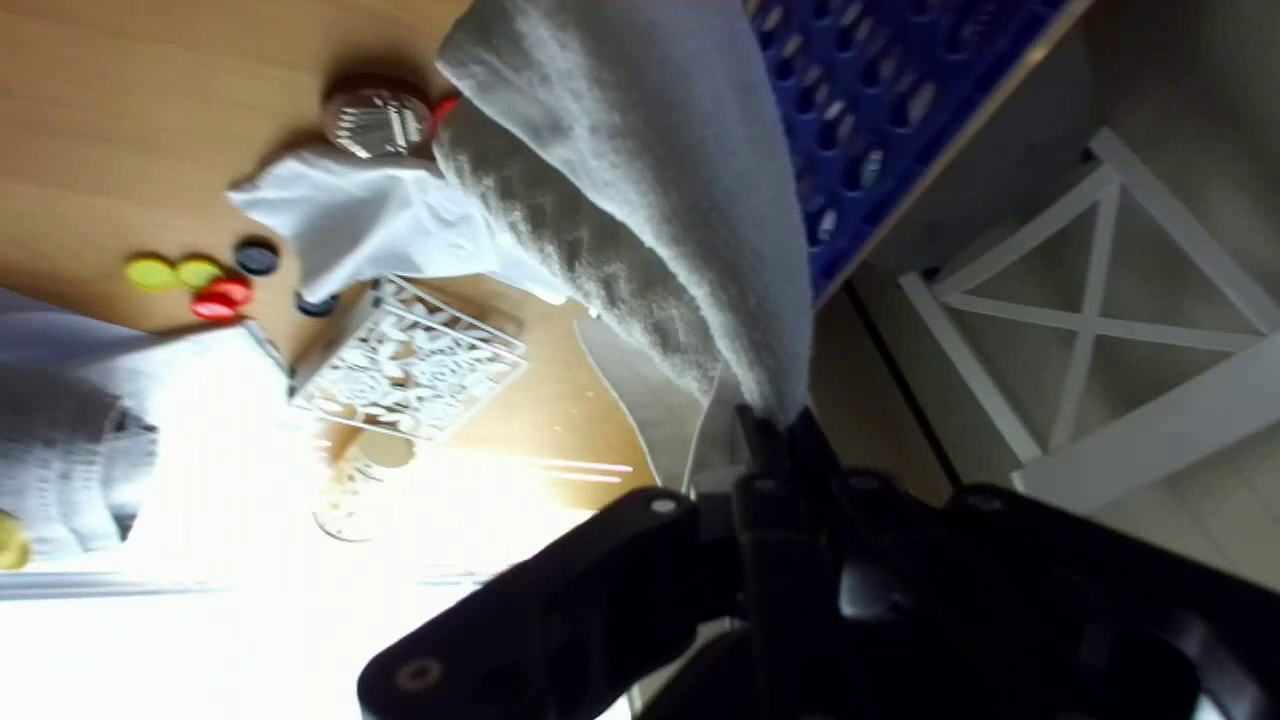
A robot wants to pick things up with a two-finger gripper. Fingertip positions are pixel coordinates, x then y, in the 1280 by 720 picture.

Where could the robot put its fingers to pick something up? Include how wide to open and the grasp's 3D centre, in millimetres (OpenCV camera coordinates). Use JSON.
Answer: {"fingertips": [[325, 238], [373, 263]], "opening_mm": 40, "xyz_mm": [-225, -87, 561]}

